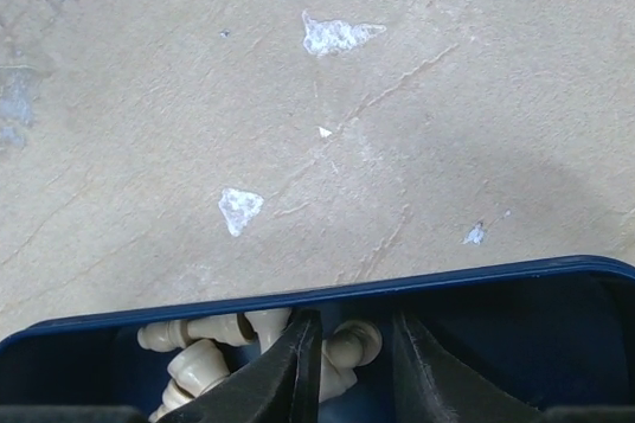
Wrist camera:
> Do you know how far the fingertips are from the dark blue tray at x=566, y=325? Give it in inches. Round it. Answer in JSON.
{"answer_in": 3}
